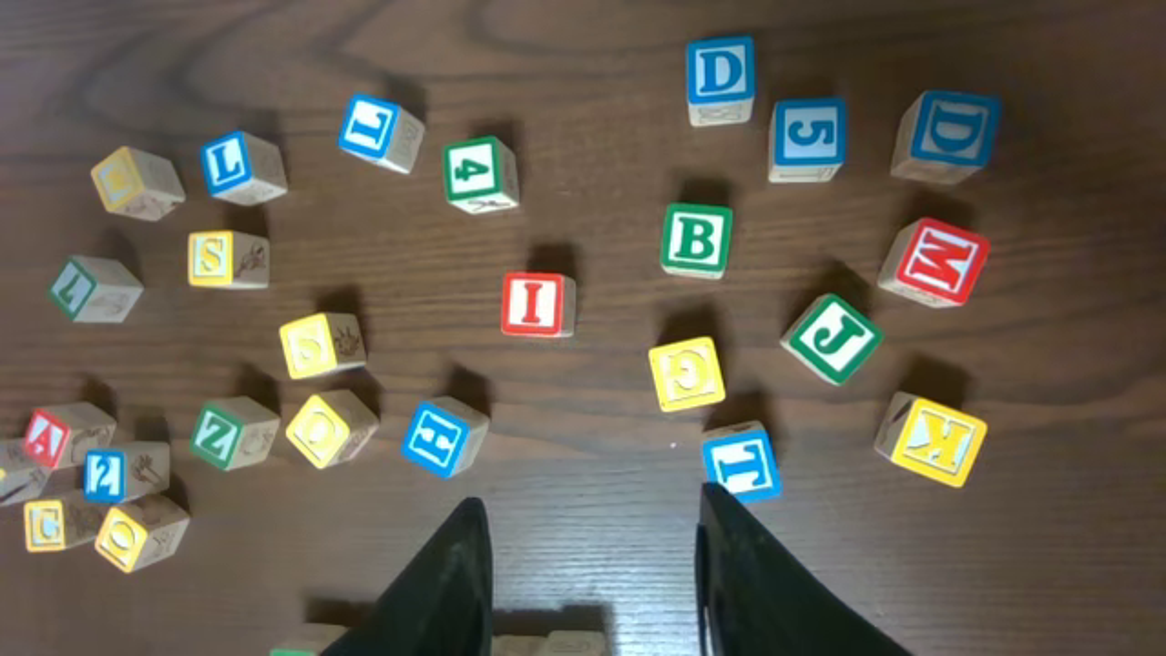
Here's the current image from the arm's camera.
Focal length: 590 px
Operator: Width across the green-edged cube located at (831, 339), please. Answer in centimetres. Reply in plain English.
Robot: To fit around the green-edged cube located at (831, 339), the fingers should spread 3 cm.
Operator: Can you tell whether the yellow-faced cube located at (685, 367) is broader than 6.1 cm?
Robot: no
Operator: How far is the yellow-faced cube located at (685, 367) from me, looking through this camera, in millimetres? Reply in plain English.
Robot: The distance between the lens and the yellow-faced cube located at (685, 367) is 274 mm.
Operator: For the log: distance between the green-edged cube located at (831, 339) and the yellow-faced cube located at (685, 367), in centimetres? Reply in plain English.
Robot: The segment joining the green-edged cube located at (831, 339) and the yellow-faced cube located at (685, 367) has a length of 6 cm.
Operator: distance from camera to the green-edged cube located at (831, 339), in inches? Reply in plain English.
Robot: Looking through the camera, the green-edged cube located at (831, 339) is about 10 in away.
